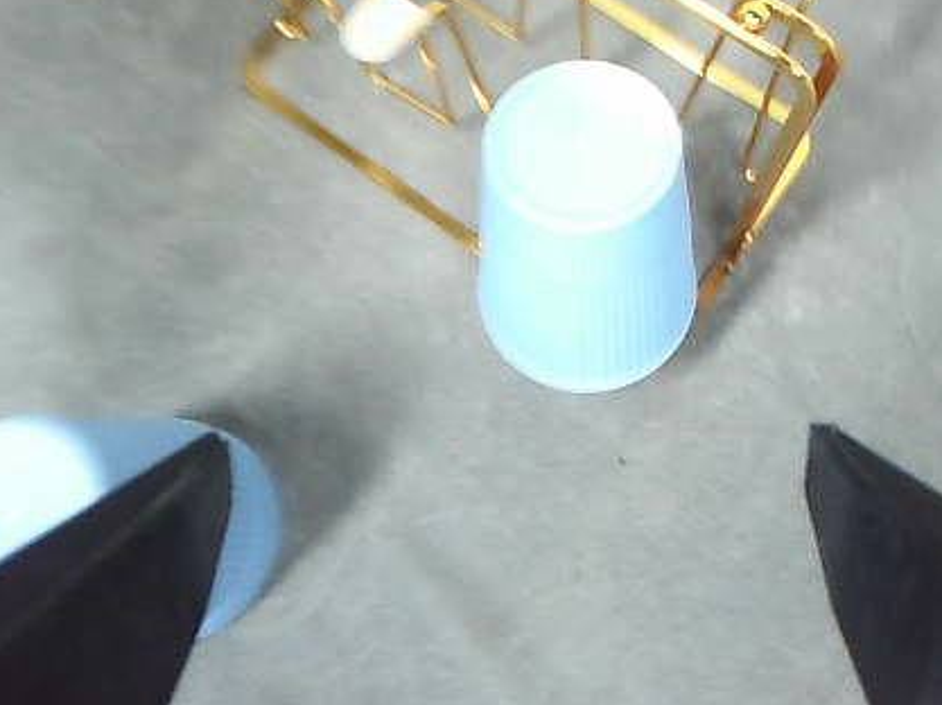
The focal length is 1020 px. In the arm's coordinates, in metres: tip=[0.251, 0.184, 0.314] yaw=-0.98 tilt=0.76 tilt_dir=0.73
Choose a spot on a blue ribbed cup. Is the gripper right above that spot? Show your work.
Blue ribbed cup: pixel (586, 260)
Spot straight below the gripper: (607, 575)
Offset right in the picture ≈ 0.000 m
Offset up in the picture ≈ 0.078 m
Picture right, in the arm's axes = (cos(yaw), sin(yaw)) = (cos(-0.98), sin(-0.98)) = (0.557, -0.830)
Picture up, in the arm's axes = (-sin(yaw), cos(yaw)) = (0.830, 0.557)
Move = offset right × picture right + offset up × picture up = 0.000 × (0.557, -0.830) + 0.078 × (0.830, 0.557) = (0.065, 0.043) m
Goal = tip + move = (0.251, 0.184) + (0.065, 0.043) = (0.316, 0.227) m
Distance to move = √(0.065² + 0.043²) = 0.078 m
Lined up (within 0.02 m)? 0.078 ≥ 0.02, so no
